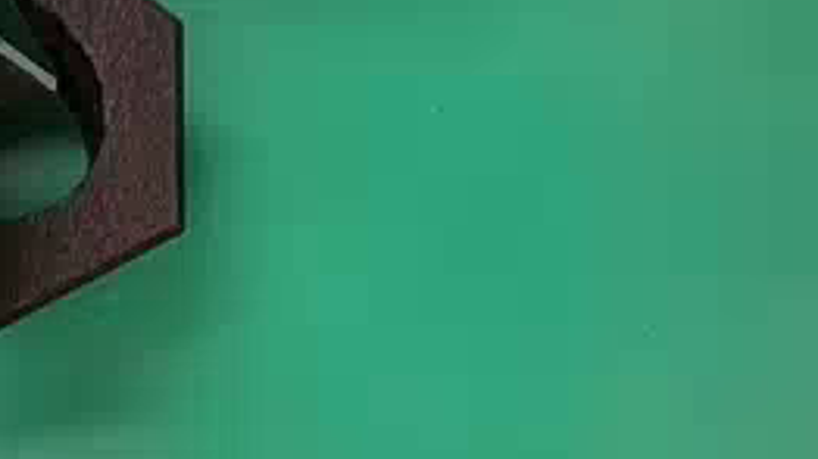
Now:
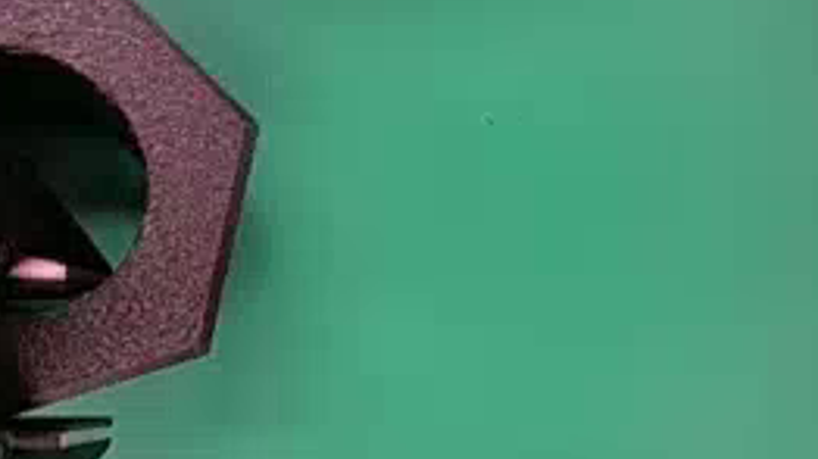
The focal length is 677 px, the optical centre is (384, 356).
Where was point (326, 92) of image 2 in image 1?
[273, 81]
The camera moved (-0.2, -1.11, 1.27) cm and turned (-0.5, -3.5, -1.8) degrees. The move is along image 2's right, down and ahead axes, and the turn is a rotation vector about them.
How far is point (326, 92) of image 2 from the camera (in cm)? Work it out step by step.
Same point in image 1: (273, 81)
Lens distortion: small
Corrected for the turn = (273, 81) rotated by (0.5, 3.5, 1.8) degrees = (323, 74)
Parallax in y = 74 - 92 = -18 px
Pixels from centre = 74 - 356 = -282 px
Depth = (focal length * move down - pixels from centre * move ahead) / parallax = (677 * (-1.11) - (-282) * 1.27) / (-18) = (-751.47 - (-358.14)) / (-18) = -393.33 / (-18) = 21.9 cm
